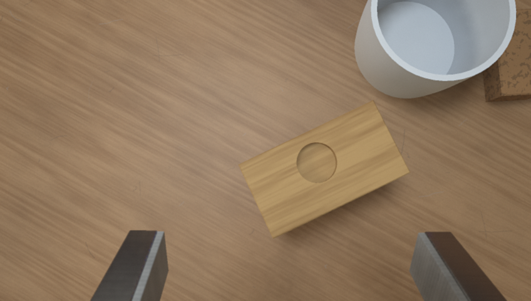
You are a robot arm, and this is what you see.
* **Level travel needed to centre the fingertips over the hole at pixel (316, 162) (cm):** 3.1 centimetres
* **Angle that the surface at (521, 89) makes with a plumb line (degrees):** 90°
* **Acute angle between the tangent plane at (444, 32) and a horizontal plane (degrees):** 0°
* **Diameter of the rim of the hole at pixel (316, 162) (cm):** 1.9 centimetres
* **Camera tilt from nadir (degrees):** 5°
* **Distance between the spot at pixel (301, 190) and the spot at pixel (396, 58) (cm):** 8.0 centimetres
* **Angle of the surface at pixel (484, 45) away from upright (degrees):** 2°
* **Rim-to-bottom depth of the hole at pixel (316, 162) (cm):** 0.4 centimetres
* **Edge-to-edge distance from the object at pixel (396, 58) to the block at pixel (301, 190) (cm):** 2.3 centimetres
